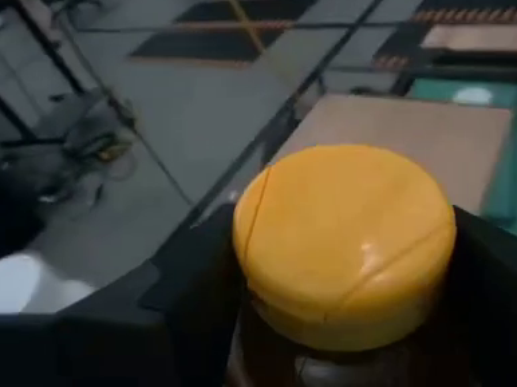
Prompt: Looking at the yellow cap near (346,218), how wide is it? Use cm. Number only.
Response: 4.3

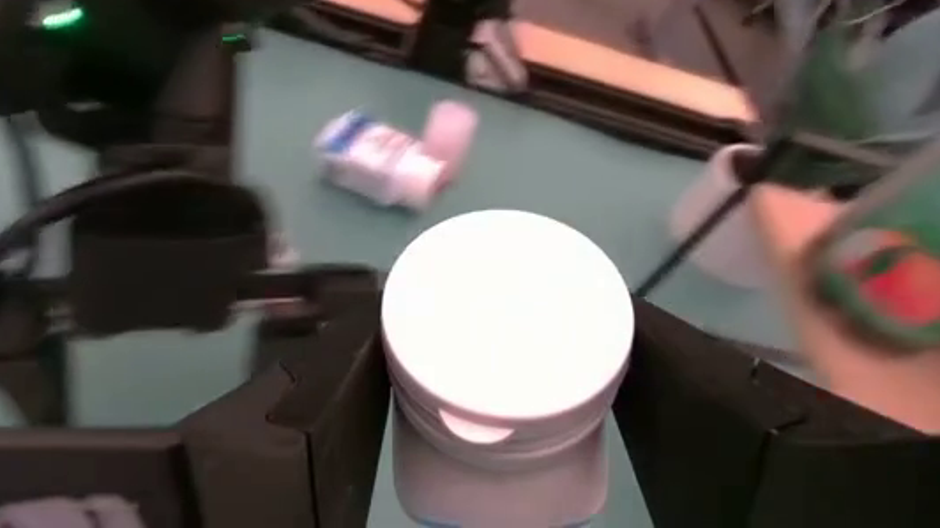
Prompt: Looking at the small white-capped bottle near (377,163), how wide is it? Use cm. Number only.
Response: 5.2

